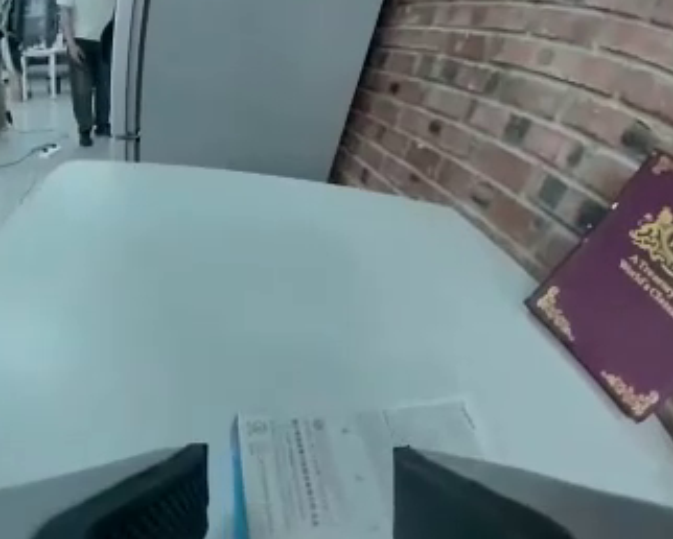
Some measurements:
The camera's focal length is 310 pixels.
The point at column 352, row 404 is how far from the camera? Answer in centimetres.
That's 17.8 centimeters.
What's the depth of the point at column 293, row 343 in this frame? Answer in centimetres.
It's roughly 20.3 centimeters from the lens.
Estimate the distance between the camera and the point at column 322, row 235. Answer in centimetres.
The point at column 322, row 235 sits about 33.1 centimeters away.
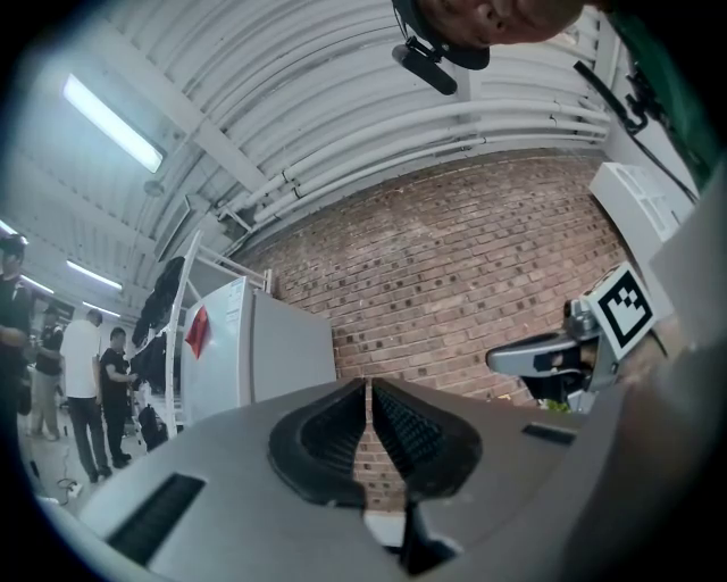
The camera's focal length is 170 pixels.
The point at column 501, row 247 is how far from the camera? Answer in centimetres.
That's 79.8 centimeters.
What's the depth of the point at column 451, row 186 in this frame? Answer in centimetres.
It's roughly 103.4 centimeters from the lens.
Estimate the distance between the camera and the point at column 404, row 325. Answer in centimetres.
The point at column 404, row 325 sits about 86.1 centimeters away.
